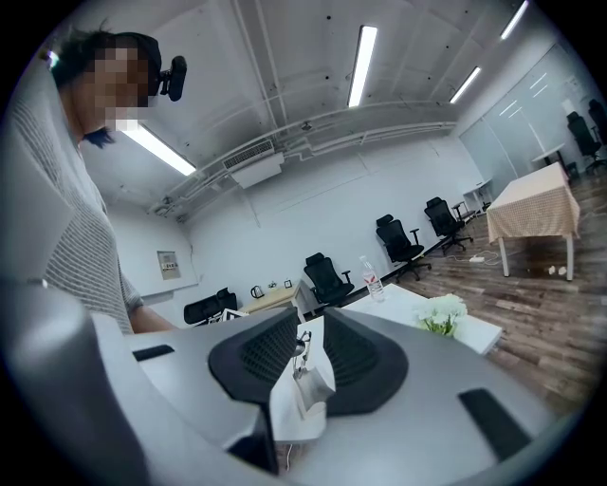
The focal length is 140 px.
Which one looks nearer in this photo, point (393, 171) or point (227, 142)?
point (227, 142)

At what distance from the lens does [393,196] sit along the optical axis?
2791mm

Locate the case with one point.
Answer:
(309, 387)

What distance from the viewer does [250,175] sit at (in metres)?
2.438

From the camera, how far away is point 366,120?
2.700 meters

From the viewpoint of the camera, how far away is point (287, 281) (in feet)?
7.206

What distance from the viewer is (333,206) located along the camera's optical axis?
280.8 centimetres

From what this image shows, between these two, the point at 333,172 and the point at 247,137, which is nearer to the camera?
the point at 247,137

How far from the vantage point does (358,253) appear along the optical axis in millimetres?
2687

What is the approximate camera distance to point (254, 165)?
2.244 meters

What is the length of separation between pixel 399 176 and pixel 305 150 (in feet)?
7.206

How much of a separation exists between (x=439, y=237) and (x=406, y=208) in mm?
1113

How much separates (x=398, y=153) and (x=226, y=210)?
4305 mm

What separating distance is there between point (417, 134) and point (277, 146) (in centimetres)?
396.5

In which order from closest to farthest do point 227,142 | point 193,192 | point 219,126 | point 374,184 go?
1. point 219,126
2. point 227,142
3. point 193,192
4. point 374,184

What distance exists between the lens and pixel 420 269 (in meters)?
2.230

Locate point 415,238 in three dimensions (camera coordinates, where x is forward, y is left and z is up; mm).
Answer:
(2209, -1932, -29)

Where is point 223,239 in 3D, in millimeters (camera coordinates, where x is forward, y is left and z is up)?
(2800, 1789, -54)
